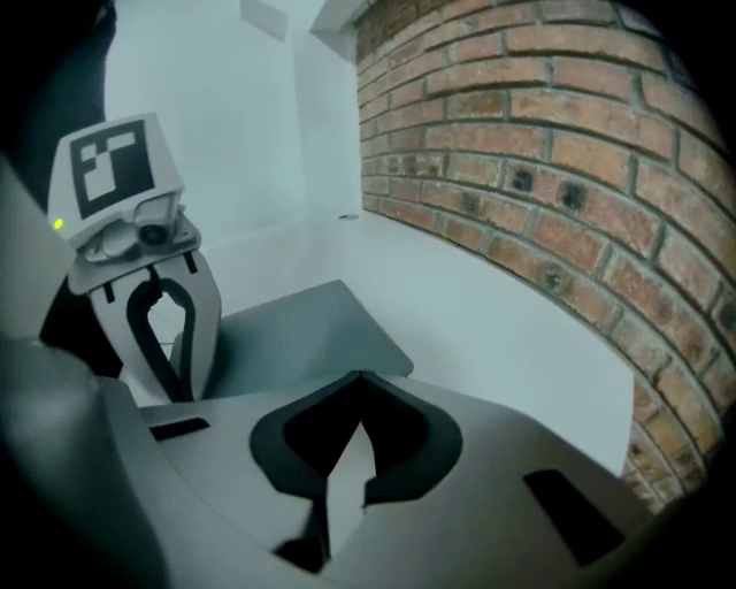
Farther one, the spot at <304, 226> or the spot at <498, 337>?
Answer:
As for the spot at <304, 226> and the spot at <498, 337>, the farther away is the spot at <304, 226>.
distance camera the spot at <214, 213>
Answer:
From where the picture was taken, the spot at <214, 213> is about 17.5 in away.
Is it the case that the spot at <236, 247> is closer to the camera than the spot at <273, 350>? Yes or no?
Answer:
No
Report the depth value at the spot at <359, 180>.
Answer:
Along the camera's viewing axis, the spot at <359, 180> is 22.5 in out.
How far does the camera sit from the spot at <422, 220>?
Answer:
The camera sees the spot at <422, 220> at a depth of 15.6 in.
